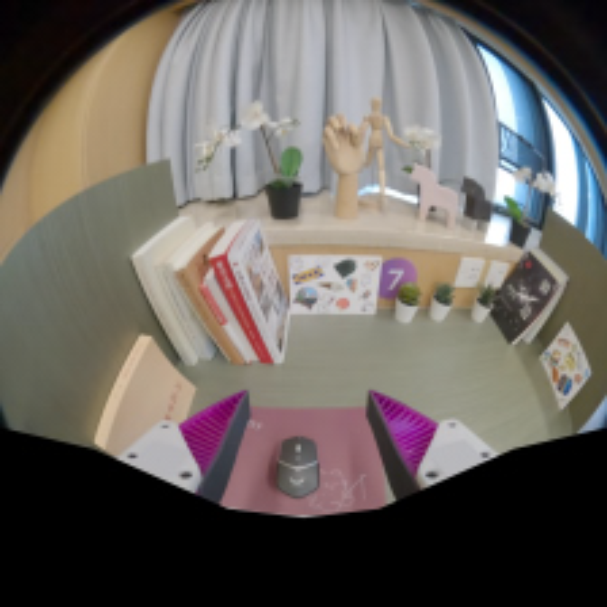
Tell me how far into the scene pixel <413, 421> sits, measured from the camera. 104 mm
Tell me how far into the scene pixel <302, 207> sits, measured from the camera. 616 mm
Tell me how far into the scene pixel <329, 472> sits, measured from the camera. 293 mm
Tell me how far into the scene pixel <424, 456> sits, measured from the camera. 72 mm
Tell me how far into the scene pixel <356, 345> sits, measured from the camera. 508 mm
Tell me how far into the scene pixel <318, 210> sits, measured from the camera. 592 mm
